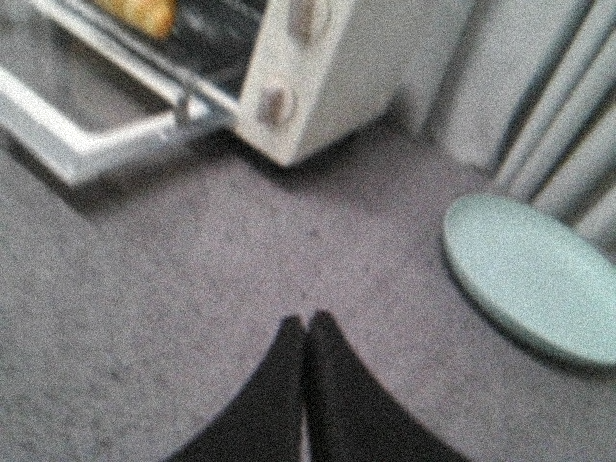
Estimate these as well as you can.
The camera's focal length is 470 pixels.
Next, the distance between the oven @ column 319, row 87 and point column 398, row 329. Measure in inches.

7.6 inches

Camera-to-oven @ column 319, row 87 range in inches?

14.3 inches

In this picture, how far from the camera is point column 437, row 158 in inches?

23.4 inches

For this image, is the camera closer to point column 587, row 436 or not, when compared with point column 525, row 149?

yes

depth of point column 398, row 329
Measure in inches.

13.8 inches

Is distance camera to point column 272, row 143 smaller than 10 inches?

no

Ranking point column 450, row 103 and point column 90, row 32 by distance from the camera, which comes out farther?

point column 450, row 103

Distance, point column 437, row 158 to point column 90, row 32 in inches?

16.1 inches

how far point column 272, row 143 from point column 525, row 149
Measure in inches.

13.0 inches

